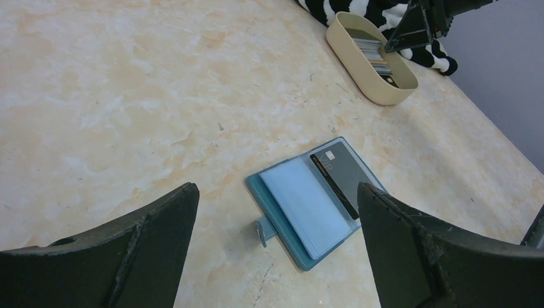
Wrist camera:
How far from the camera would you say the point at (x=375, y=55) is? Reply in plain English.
Its depth is about 49.9 cm.
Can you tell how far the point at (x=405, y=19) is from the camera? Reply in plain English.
Maybe 44.3 cm.
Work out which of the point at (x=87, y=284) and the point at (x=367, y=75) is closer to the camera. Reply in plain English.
The point at (x=87, y=284) is the nearer one.
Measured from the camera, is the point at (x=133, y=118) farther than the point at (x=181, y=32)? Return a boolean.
false
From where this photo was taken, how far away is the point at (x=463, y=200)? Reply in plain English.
About 40.7 cm.
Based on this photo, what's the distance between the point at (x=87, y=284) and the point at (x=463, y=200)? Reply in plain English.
Best guess: 47.2 cm.
